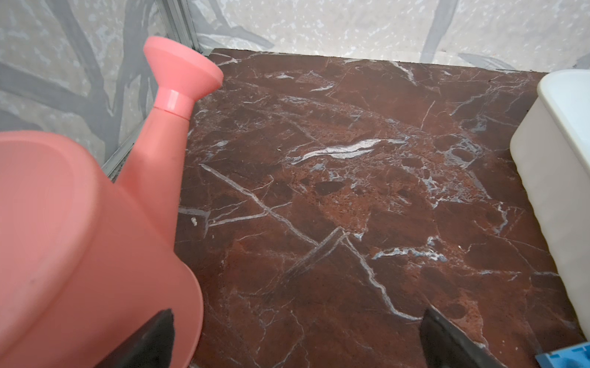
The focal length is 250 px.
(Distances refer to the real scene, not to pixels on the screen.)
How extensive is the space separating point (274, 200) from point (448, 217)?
0.149 m

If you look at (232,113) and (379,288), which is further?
(232,113)

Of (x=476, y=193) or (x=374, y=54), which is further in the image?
(x=374, y=54)

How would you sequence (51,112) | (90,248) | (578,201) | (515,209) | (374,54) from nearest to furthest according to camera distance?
(90,248) < (578,201) < (515,209) < (51,112) < (374,54)

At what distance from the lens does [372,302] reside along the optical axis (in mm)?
171

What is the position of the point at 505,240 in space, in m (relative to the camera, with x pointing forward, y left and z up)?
(0.194, -0.165, -0.042)

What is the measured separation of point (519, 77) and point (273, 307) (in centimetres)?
41.7

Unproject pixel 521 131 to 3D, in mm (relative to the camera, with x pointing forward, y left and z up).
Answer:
(224, -206, 45)

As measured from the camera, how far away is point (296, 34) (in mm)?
393

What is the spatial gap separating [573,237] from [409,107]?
7.36 inches

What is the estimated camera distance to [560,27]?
322 mm

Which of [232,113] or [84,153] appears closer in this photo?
[84,153]

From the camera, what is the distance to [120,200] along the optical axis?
9.9 centimetres

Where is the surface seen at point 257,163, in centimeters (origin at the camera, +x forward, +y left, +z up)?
(24.9, 3.7, 1.9)

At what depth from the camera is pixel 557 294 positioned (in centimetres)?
17.0

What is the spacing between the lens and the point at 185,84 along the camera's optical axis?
13.5 cm

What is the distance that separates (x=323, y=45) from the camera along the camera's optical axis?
397 millimetres

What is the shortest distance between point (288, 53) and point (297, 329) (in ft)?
1.163

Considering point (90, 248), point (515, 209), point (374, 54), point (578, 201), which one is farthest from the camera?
point (374, 54)

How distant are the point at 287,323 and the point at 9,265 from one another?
138 mm

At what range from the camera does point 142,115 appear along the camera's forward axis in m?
0.369

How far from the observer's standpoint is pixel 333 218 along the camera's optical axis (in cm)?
21.0
